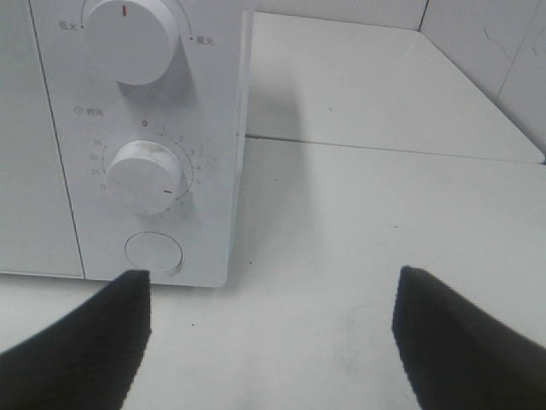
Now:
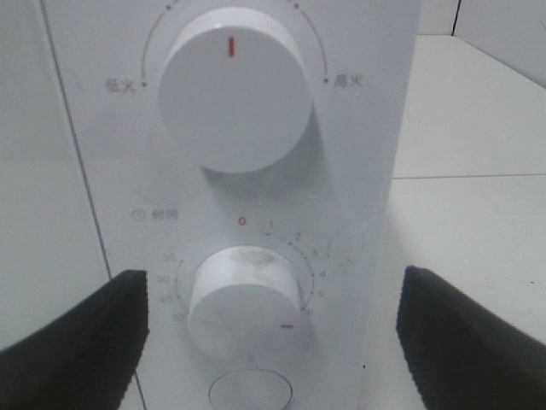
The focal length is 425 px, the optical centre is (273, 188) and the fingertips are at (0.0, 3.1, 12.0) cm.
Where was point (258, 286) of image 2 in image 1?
[148, 161]
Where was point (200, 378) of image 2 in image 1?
[118, 235]
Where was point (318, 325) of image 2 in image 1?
[198, 205]
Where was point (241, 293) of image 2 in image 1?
[137, 164]
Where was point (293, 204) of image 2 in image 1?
[177, 116]
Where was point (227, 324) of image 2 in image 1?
[129, 184]
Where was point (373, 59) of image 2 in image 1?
[219, 28]
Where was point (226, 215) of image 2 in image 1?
[134, 118]
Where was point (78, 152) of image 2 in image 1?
[42, 65]
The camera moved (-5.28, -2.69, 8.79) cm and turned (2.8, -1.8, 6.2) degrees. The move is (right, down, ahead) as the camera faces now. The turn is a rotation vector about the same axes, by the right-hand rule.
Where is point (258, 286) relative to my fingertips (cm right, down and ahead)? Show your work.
In image 1: (148, 161)
Lens distortion: small
With the camera's turn undone = (148, 161) rotated by (-2.8, 1.8, -6.2) degrees = (161, 195)
Shift in x = 161 − 258 = -97 px
Pixels from centre = 161 − 273 = -112 px
Depth = (focal length × move right − pixels from centre × move ahead) ÷ shift = (425 × (-5.28) − (-112) × 8.79) ÷ (-97) = (-2244 − (-984.48)) ÷ (-97) = -1259.52 ÷ (-97) = 13.0 cm
Right of the camera = (x − centre x) × depth ÷ focal length = (258 − 273) × 13.0 ÷ 425 = -0.5 cm
Down from the camera = (y − centre y) × depth ÷ focal length = (286 − 188) × 13.0 ÷ 425 = 3.0 cm
From the fingertips = (right, down, depth) − fingertips = (-0.5, 3.0, 13.0) − (0.0, 3.1, 12.0) = (-0.5, -0.1, 1.0) cm
Between the fingers? maybe
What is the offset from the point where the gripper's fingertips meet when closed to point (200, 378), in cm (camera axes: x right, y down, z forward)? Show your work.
In image 1: (118, 235)
Lens distortion: small
With the camera's turn undone = (118, 235) rotated by (-2.8, 1.8, -6.2) degrees = (139, 271)
Shift in y = 271 − 378 = -107 px
Pixels from centre = 271 − 188 = 83 px
Depth = (focal length × move down − pixels from centre × move ahead) ÷ shift = (425 × (-2.69) − 83 × 8.79) ÷ (-107) = (-1143.25 − 729.57) ÷ (-107) = -1872.82 ÷ (-107) = 17.5 cm
Right of the camera = (x − centre x) × depth ÷ focal length = (200 − 273) × 17.5 ÷ 425 = -3.0 cm
Down from the camera = (y − centre y) × depth ÷ focal length = (378 − 188) × 17.5 ÷ 425 = 7.8 cm
From the fingertips = (right, down, depth) − fingertips = (-3.0, 7.8, 17.5) − (0.0, 3.1, 12.0) = (-3.0, 4.7, 5.5) cm
Between the fingers? no
